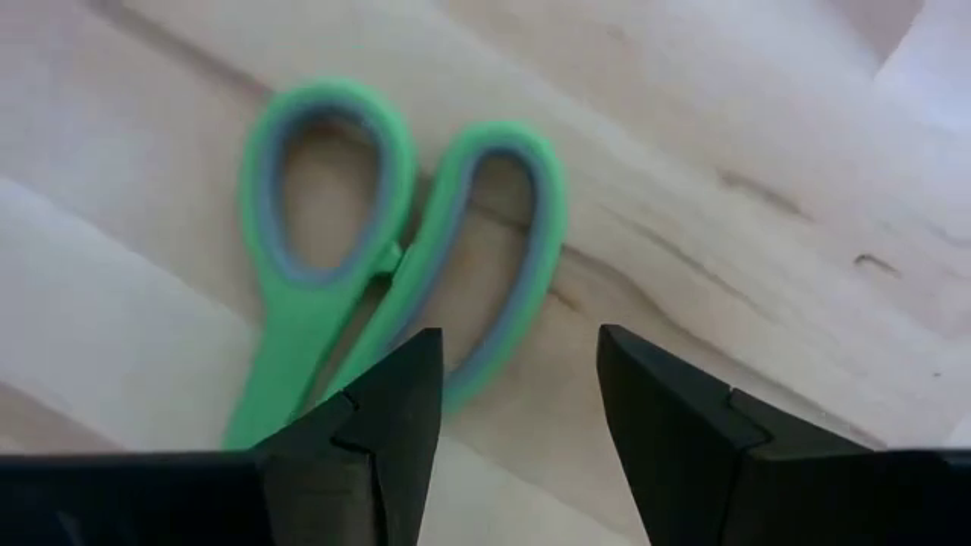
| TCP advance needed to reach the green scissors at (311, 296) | 7 millimetres. |
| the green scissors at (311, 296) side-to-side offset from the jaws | 49 millimetres left. |
